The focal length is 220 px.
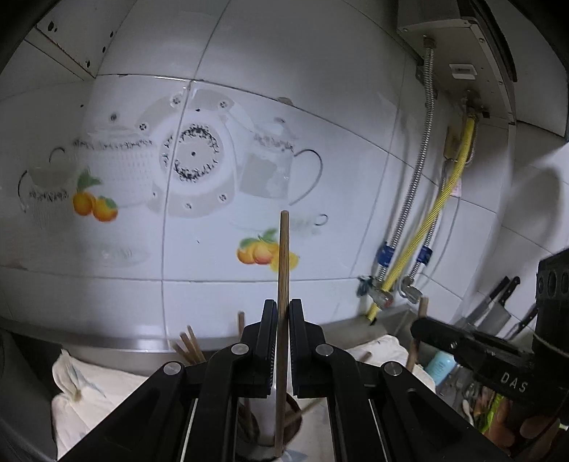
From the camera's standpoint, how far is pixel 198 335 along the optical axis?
30.9 cm

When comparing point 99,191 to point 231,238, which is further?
point 231,238

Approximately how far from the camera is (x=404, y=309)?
0.560 meters

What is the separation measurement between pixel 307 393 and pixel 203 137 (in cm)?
24.9

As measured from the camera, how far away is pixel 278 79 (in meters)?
0.233

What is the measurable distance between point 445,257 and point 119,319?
737 mm

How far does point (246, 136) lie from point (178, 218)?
12.5cm

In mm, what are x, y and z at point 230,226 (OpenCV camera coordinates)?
(-68, -6, 276)

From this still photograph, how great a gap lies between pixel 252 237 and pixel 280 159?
10.8 cm

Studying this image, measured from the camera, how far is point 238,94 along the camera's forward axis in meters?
0.221

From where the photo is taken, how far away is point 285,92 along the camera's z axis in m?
0.244

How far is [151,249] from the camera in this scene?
0.238 metres

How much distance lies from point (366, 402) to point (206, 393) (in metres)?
0.050

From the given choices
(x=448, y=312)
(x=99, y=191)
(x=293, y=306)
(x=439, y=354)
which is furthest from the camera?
(x=448, y=312)

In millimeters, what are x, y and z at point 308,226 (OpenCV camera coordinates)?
(36, -7, 330)

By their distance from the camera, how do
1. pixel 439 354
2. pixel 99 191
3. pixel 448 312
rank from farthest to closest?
1. pixel 448 312
2. pixel 439 354
3. pixel 99 191

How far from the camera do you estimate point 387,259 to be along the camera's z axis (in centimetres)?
39.4

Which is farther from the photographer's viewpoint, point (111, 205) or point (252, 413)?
point (252, 413)

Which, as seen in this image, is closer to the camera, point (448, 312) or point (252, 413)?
point (252, 413)

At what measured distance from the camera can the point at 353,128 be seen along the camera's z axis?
30.4 centimetres

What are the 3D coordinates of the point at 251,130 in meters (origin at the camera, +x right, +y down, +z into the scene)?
(-0.039, -0.119, 0.244)

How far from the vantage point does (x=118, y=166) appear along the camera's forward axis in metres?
0.188

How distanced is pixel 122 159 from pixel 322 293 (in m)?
0.378
